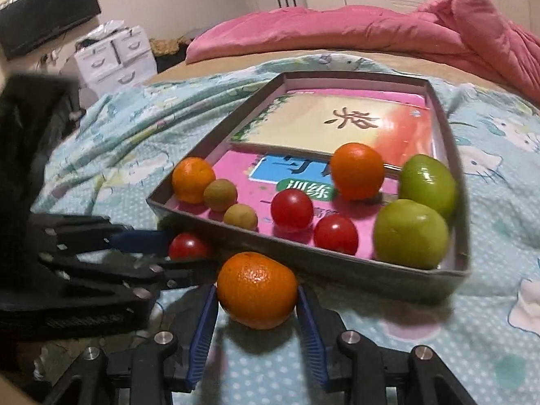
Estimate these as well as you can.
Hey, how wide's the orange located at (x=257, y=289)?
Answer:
4.1 cm
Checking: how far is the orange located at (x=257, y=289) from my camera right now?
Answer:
10.9 cm
